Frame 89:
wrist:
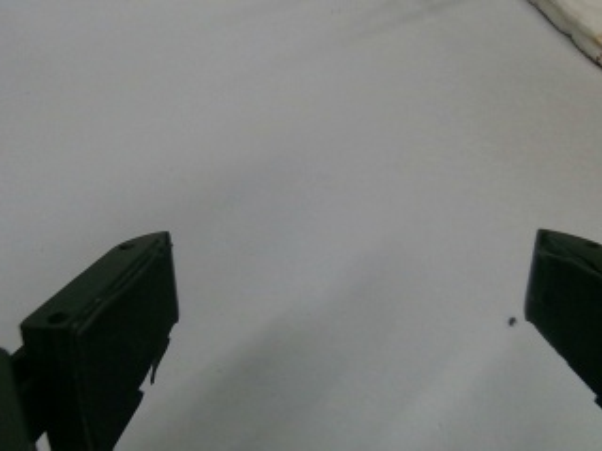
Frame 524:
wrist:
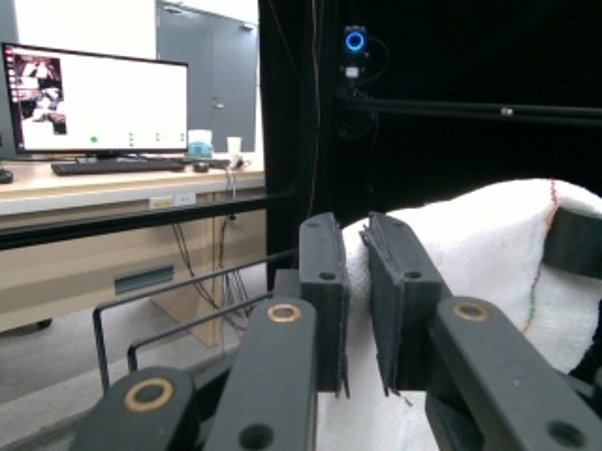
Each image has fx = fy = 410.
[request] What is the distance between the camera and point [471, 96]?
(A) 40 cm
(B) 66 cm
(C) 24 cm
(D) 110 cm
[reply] D
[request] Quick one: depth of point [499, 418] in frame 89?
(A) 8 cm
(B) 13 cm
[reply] B
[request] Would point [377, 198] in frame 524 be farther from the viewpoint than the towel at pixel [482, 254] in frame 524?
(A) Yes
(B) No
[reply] A
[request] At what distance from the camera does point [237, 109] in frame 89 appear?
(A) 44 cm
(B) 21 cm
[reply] B
